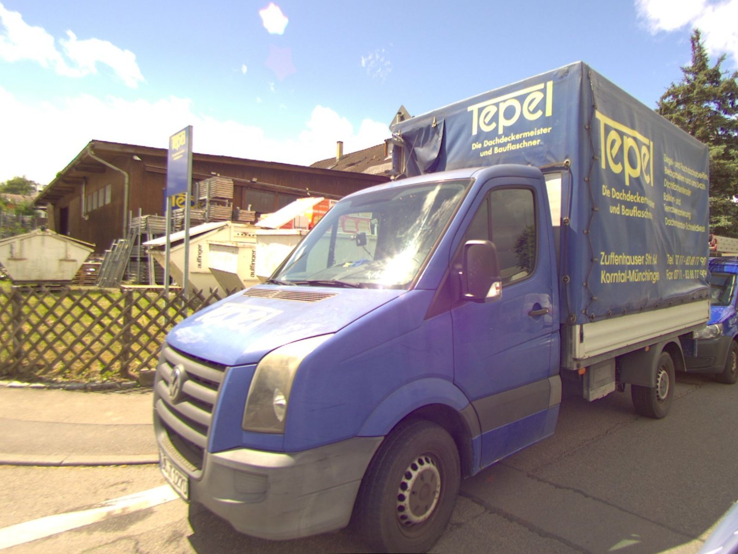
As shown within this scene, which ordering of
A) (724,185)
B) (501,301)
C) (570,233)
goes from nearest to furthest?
(501,301), (570,233), (724,185)

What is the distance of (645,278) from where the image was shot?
3950 millimetres

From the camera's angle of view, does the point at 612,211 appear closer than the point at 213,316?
No

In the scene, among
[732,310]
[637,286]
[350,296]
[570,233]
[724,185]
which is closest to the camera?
[350,296]

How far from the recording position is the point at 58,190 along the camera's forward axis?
91.4 feet

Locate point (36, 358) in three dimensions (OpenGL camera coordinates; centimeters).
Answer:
(-379, -89, -539)

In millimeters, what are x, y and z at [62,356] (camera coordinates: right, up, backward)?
(-3491, -876, -5372)

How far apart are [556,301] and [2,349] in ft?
19.9

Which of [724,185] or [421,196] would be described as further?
[724,185]

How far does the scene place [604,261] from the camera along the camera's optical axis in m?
3.53

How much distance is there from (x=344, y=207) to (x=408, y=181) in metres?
0.69

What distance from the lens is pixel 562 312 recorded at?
3341 mm

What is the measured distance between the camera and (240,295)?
323cm

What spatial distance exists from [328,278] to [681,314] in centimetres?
405

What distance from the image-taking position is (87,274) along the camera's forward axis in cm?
1618

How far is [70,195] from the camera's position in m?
29.3

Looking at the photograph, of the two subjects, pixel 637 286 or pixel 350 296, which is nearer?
pixel 350 296

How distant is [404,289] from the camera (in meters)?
2.44

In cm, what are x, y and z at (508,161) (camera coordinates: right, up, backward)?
(118, 94, -381)

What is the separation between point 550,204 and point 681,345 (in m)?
3.23

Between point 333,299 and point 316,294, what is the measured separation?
215mm

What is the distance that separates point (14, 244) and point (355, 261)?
13044 mm

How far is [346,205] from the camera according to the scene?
372 centimetres
